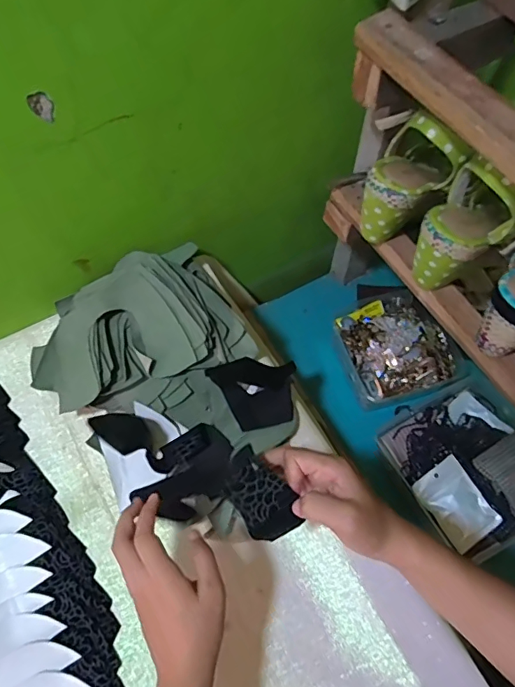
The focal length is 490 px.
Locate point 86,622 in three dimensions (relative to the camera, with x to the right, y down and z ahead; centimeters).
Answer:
(-16.6, 27.3, 48.2)

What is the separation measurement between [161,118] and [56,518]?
0.435 m

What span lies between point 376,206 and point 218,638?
42.5cm

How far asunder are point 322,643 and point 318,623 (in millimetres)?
18

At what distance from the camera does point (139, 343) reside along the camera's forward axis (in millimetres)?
584

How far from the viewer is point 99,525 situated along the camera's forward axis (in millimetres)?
532

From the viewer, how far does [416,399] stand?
2.292ft

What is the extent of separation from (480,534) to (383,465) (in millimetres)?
147

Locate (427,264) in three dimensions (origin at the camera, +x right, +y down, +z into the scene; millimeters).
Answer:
(174, -81, 504)

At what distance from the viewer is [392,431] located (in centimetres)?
66.1

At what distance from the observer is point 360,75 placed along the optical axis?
48.5 centimetres

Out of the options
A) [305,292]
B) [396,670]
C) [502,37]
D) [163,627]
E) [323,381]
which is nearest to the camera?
[163,627]

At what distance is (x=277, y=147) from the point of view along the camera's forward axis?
65.3cm

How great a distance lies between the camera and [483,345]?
493 millimetres

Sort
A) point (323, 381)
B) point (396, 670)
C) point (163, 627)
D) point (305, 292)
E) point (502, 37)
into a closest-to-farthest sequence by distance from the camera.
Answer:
1. point (163, 627)
2. point (396, 670)
3. point (502, 37)
4. point (323, 381)
5. point (305, 292)

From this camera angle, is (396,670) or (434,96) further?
(396,670)

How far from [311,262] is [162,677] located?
63.9cm

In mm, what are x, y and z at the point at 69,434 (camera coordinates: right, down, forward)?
(-220, 107, 582)

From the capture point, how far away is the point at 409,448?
660 millimetres

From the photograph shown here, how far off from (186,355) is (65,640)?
305 mm

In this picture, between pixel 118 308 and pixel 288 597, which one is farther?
pixel 118 308

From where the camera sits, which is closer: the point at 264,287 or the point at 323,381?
the point at 323,381

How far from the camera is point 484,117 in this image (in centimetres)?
39.1
